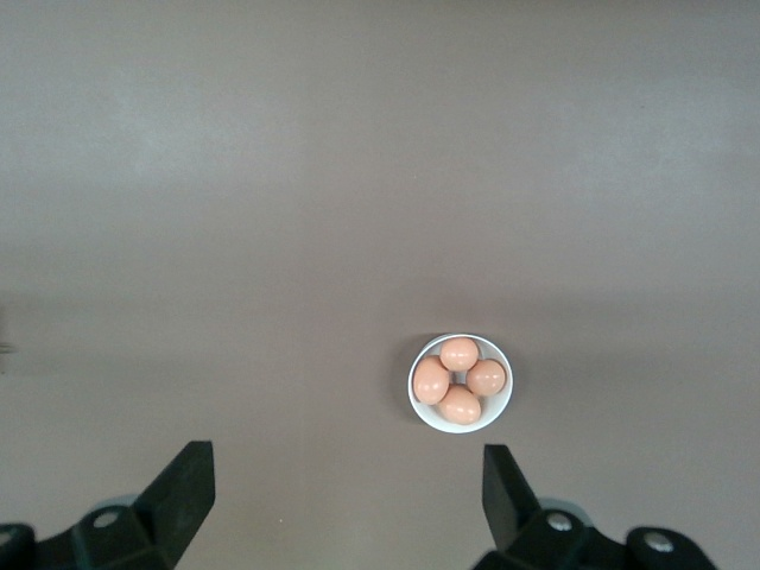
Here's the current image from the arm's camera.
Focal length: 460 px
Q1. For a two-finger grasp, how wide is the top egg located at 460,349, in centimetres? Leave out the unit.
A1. 4.1

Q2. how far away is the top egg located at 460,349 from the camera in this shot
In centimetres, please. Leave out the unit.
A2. 50.5

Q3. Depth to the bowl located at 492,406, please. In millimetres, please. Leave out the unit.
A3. 541

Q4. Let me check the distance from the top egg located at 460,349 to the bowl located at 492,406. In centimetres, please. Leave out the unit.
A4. 9.2

